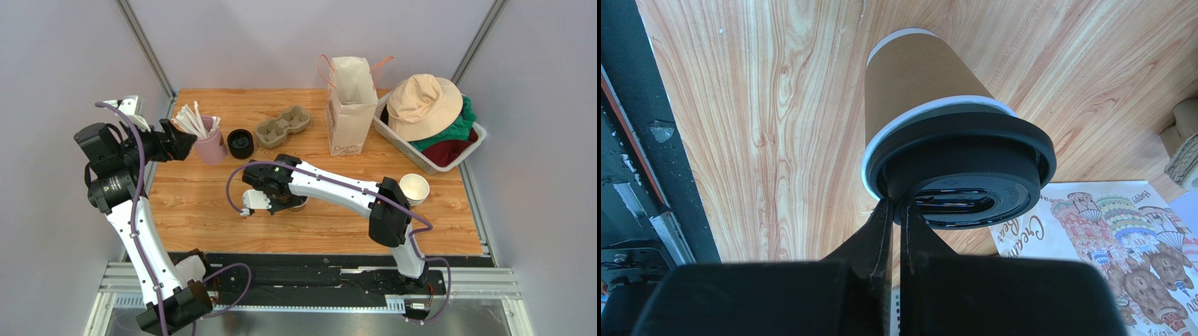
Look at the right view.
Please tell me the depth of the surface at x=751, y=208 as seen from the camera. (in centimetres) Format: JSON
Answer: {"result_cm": 31.4}
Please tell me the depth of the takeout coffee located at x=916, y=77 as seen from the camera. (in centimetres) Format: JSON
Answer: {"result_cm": 14.4}
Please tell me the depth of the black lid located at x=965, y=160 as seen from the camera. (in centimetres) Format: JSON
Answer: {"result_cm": 11.6}
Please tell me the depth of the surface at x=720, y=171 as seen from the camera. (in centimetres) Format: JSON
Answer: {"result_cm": 26.4}
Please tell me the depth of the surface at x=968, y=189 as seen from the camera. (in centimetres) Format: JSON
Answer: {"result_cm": 13.1}
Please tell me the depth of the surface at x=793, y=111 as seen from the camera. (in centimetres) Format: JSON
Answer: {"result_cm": 22.9}
